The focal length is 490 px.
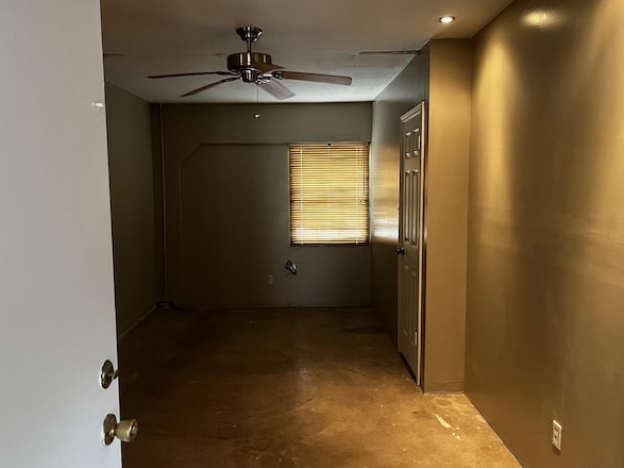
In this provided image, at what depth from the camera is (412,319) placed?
3618 millimetres

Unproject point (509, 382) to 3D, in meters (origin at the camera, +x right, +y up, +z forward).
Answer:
(1.04, -0.78, 2.61)

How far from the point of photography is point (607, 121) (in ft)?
5.75

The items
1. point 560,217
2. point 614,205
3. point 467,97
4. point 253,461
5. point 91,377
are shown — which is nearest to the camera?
point 91,377

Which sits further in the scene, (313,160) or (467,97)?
(313,160)

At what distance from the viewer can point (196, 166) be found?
5.66 m

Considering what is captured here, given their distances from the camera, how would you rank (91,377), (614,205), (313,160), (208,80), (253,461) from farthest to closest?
1. (313,160)
2. (208,80)
3. (253,461)
4. (614,205)
5. (91,377)

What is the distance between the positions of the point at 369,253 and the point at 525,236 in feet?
11.2

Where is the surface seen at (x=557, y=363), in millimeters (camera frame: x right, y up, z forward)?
(1049, -552, 2122)

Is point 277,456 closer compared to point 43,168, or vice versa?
point 43,168

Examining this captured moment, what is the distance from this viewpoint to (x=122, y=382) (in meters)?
3.59

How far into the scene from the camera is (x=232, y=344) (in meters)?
4.50

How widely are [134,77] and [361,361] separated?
120 inches

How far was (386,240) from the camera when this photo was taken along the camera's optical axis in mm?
4852

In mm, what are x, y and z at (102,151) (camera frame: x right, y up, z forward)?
(-476, 187, 1099)

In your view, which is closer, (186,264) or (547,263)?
(547,263)

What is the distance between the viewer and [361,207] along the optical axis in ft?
19.0

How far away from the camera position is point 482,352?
9.83 feet

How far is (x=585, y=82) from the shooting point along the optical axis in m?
1.88

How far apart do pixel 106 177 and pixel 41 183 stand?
0.27 m

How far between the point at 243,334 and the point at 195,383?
1216mm

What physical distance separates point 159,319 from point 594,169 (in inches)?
180

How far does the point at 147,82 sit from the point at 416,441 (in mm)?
3582
